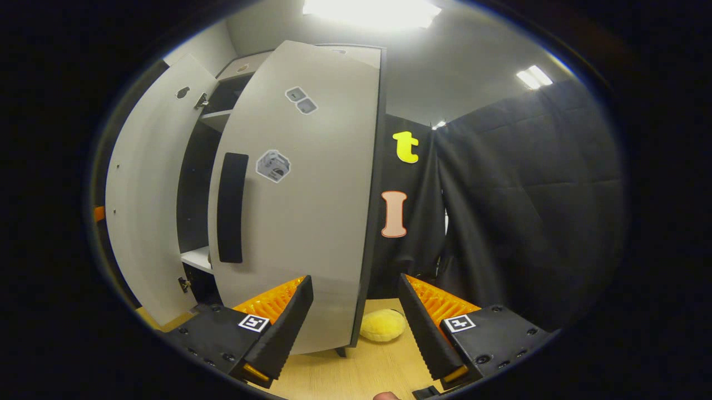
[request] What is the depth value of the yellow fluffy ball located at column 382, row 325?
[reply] 18.0 inches
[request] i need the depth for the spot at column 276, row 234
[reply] 10.0 inches
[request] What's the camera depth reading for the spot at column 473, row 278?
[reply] 26.6 inches
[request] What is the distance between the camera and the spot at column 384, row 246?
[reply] 40.8 inches
